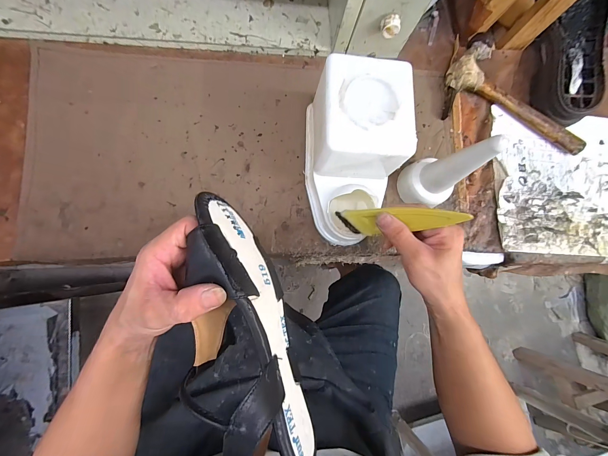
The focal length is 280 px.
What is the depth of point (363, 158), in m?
0.29
